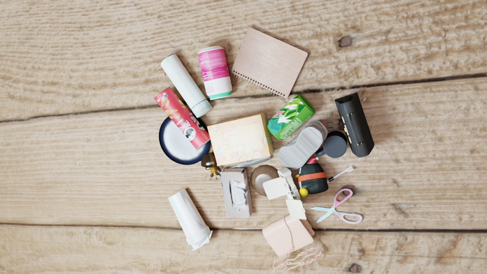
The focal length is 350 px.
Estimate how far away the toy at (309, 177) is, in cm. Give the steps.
Opposite edges: (309, 158), (318, 193)
Actual size across the line of sight ≈ 11.8 cm
Size in pixels = √((318 - 309)² + (193 - 158)²) = 36 px
Distance = focal length · actual size / size in pixels = 350 · 11.8 / 36 = 114.7 cm
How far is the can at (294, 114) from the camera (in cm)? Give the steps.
Opposite edges: (272, 134), (308, 101)
Actual size across the line of sight ≈ 15.9 cm
Size in pixels = √((308 - 272)² + (134 - 101)²) = 49 px
Distance = focal length · actual size / size in pixels = 350 · 15.9 / 49 = 113.6 cm
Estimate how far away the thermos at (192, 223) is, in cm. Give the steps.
Opposite edges: (173, 194), (204, 244)
Actual size across the line of sight ≈ 22.1 cm
Size in pixels = √((204 - 173)² + (244 - 194)²) = 59 px
Distance = focal length · actual size / size in pixels = 350 · 22.1 / 59 = 131.1 cm
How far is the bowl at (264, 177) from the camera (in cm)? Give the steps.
Opposite edges: (272, 166), (255, 192)
Actual size across the line of sight ≈ 10.8 cm
Size in pixels = √((272 - 255)² + (192 - 166)²) = 31 px
Distance = focal length · actual size / size in pixels = 350 · 10.8 / 31 = 121.9 cm
